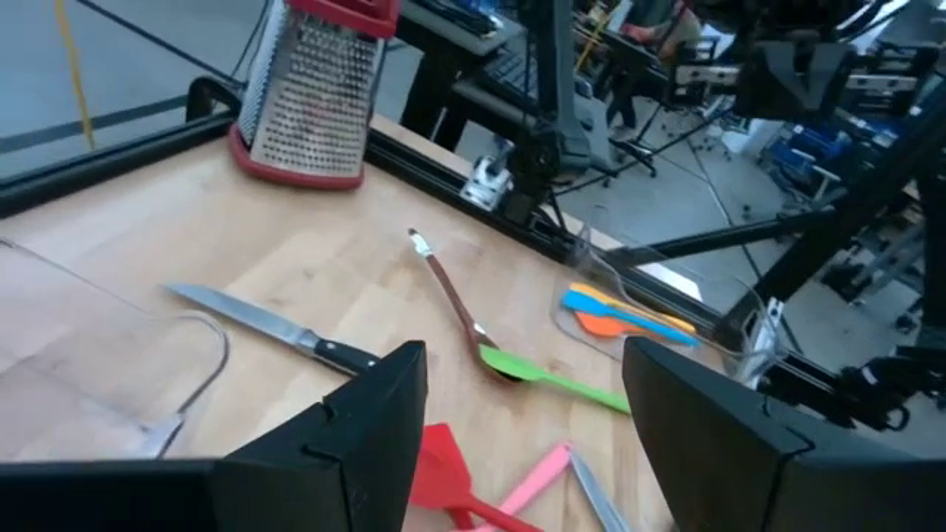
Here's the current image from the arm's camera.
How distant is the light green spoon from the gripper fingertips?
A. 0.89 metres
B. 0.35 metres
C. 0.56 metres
B
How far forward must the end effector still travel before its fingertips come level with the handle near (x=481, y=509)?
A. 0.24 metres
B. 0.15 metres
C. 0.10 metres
B
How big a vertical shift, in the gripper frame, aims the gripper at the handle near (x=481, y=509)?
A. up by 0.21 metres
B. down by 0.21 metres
B
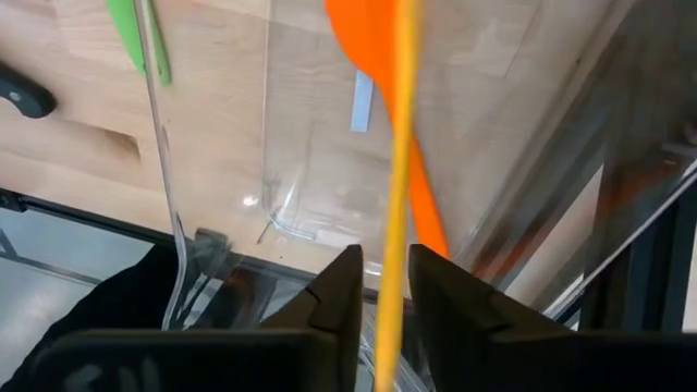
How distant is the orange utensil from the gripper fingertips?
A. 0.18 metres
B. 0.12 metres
B
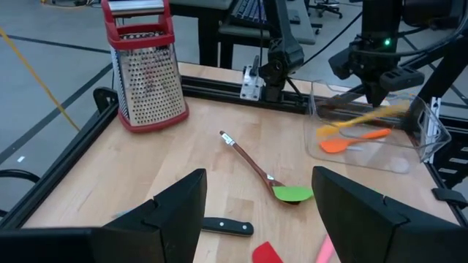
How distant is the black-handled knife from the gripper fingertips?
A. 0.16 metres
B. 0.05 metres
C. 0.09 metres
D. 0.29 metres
D
